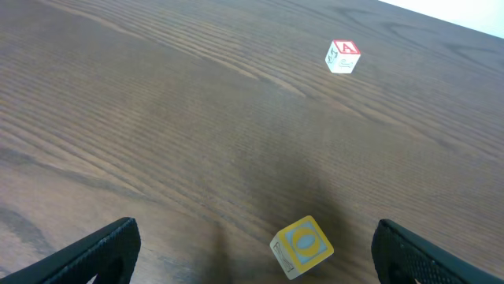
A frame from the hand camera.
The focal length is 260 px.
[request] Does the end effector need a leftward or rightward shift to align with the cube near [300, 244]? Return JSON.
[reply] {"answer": "right"}
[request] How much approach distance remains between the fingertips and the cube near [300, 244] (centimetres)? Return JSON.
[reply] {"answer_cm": 5}
